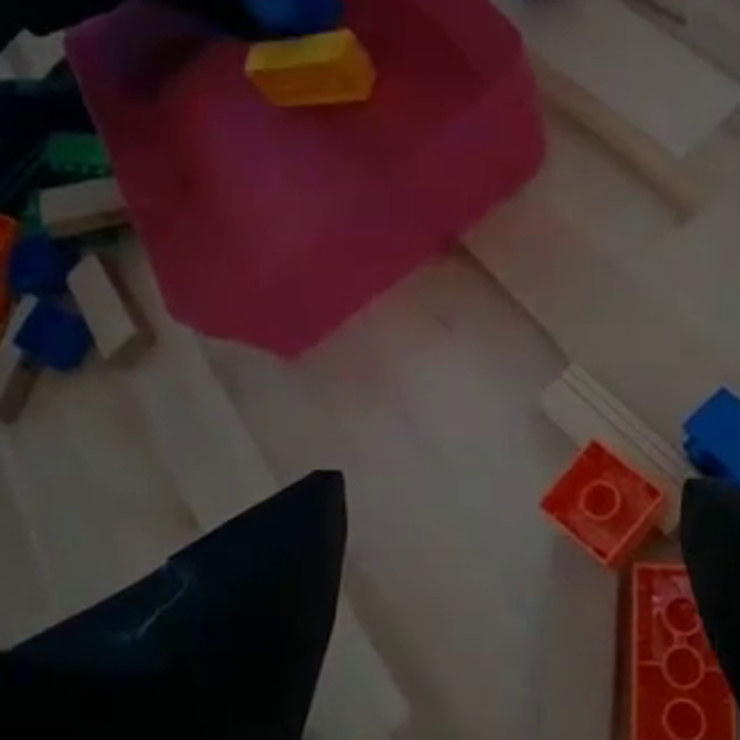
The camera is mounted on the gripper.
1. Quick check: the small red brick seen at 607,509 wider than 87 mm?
No
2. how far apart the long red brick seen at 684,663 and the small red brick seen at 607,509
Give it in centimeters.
5.4 cm
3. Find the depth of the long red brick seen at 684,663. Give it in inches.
9.4 in
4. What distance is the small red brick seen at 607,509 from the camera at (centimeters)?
24.9 cm
